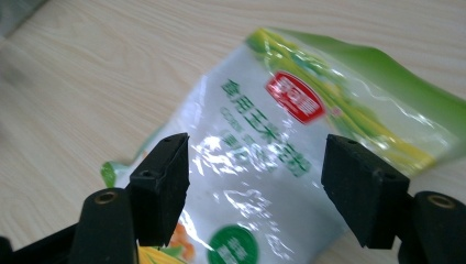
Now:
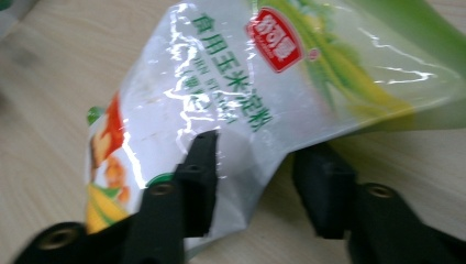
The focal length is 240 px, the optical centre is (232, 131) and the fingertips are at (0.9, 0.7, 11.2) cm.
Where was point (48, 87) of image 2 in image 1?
[38, 111]
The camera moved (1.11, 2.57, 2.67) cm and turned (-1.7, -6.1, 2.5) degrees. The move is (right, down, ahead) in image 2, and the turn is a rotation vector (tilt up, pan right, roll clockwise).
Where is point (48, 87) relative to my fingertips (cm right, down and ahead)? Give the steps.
Same point in image 1: (38, 111)
Lens distortion: small
Without the rotation = (38, 111) rotated by (1.7, 6.1, -2.5) degrees = (76, 113)
Disparity in x = 76 - 48 = 28 px
Pixels from centre = 76 - 232 = -156 px
Depth = (focal length * move right - pixels from centre * move ahead) / disparity = (240 * 1.11 - (-156) * 2.67) / 28 = (266.4 - (-416.52)) / 28 = 682.92 / 28 = 24.4 cm
Right of the camera ~ -18.9 cm
Down from the camera ~ -4.6 cm
From the fingertips = (right, down, depth) - fingertips = (-18.9, -4.6, 24.4) - (0.9, 0.7, 11.2) = (-19.8, -5.3, 13.2) cm
Is that point where the fingertips would close? no
